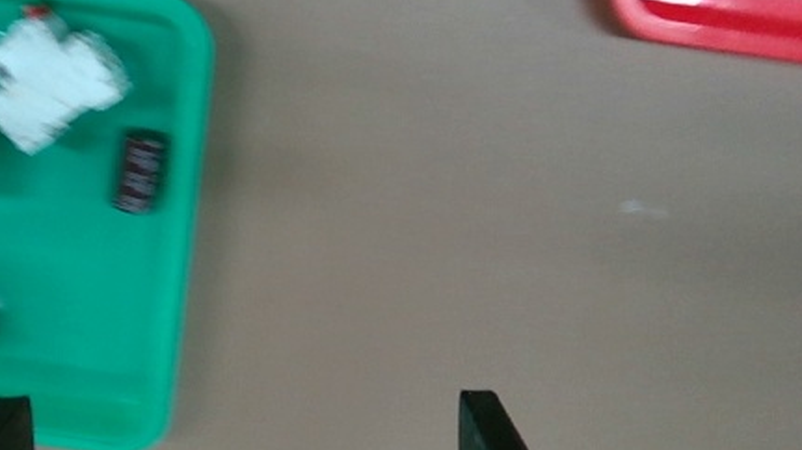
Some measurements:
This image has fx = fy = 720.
Only counting the approach direction, the dark brown cylindrical capacitor seen at (144, 153) is forward of the fingertip plane by 29.6cm.
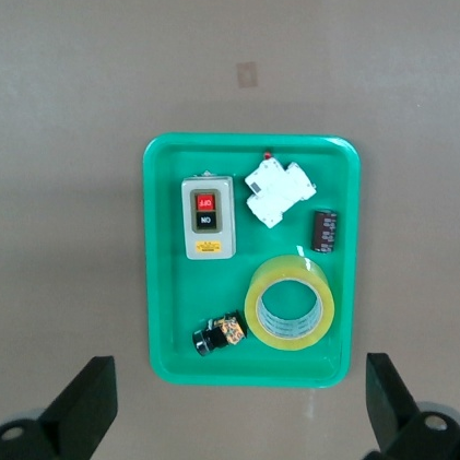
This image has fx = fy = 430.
Only counting the approach direction, the dark brown cylindrical capacitor seen at (326, 219) is forward of the fingertip plane by 35.5cm.
